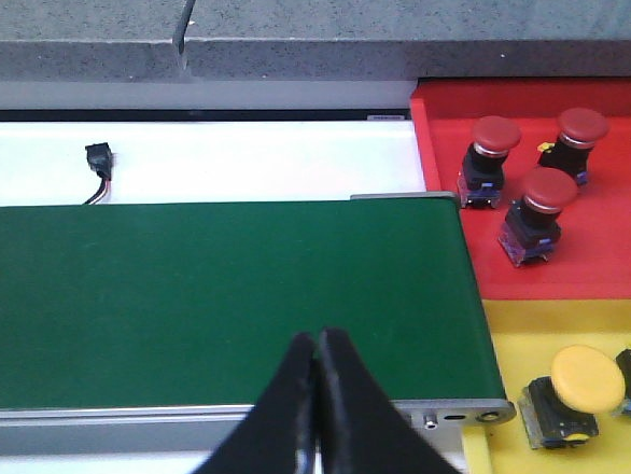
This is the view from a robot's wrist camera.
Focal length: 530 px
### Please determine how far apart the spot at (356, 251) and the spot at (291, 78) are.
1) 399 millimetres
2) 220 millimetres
2

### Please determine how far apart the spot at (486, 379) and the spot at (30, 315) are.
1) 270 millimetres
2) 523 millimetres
1

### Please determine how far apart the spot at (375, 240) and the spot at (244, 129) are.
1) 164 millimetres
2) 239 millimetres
2

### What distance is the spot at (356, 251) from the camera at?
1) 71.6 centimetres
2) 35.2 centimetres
2

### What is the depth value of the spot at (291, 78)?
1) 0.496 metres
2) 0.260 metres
1

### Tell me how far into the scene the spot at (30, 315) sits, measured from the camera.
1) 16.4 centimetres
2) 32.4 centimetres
2

